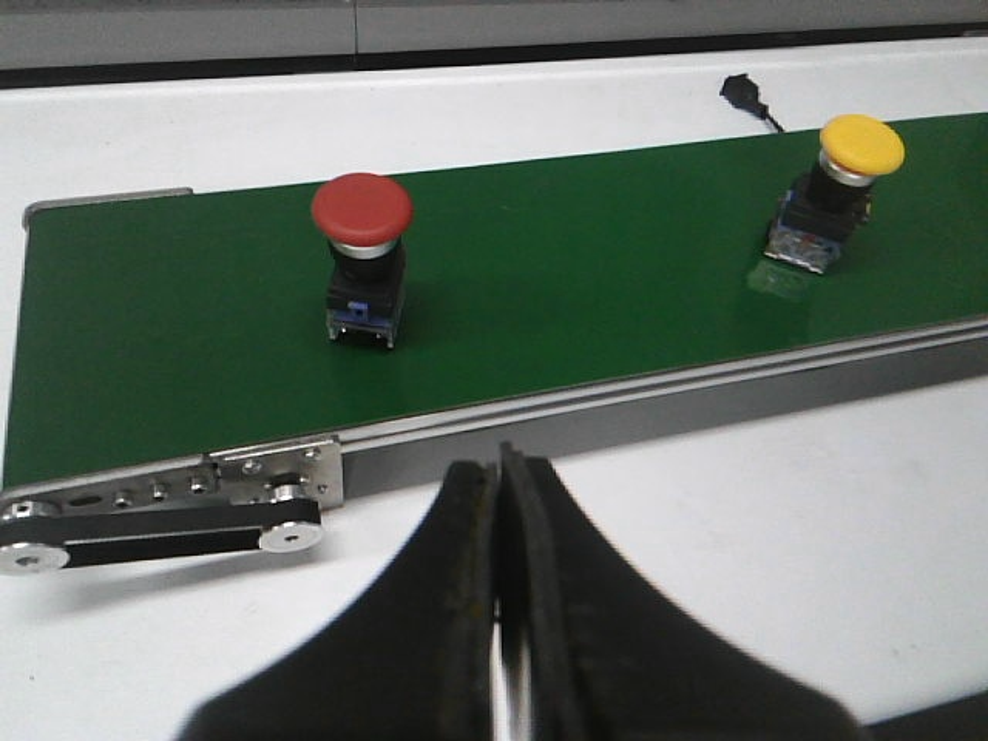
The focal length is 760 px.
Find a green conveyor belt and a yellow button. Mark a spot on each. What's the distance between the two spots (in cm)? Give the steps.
Green conveyor belt: pixel (173, 335), depth ≈ 34.2 cm
Yellow button: pixel (859, 142), depth ≈ 35.8 cm
Difference in the image plane ≈ 32.8 cm
Depth difference = 35.8 - 34.2 = 1.6 cm
Straight-line distance = √(difference in the image plane² + depth difference²) = √(32.8² + 1.6²) = 32.8 cm
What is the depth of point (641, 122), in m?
0.570
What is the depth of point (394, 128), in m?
0.542
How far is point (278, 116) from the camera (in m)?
0.536
